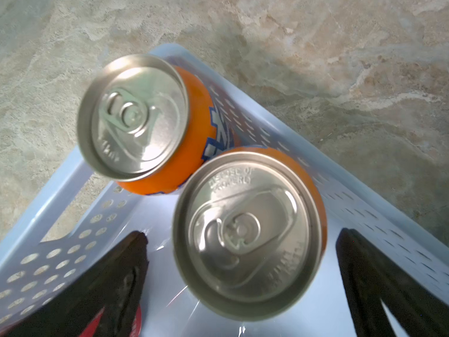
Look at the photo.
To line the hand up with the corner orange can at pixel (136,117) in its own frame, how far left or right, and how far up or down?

left: 5.0 cm / up: 6.1 cm

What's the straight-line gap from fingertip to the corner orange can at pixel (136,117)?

8.5 cm

